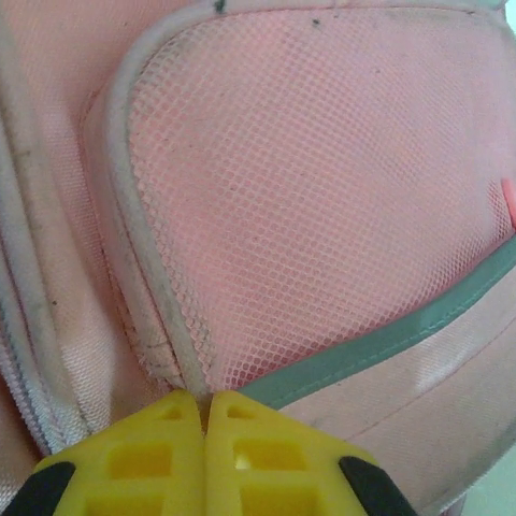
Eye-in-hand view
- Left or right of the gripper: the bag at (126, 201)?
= left
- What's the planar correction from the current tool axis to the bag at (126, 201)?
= 17 mm left, then 44 mm up
